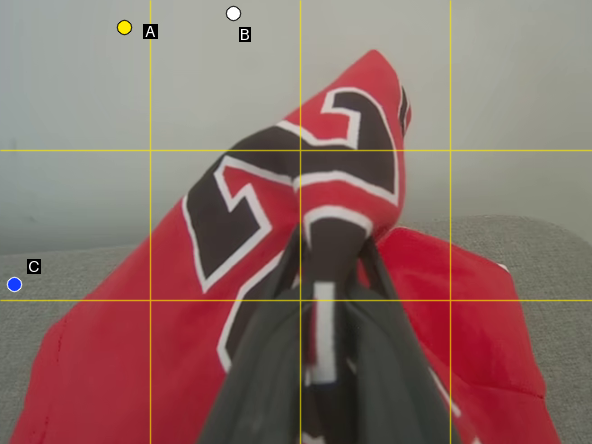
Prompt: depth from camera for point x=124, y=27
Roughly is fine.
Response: 0.31 meters.

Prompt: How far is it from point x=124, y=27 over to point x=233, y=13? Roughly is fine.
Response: 0.08 meters.

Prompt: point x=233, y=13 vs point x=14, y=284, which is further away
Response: Point x=233, y=13.

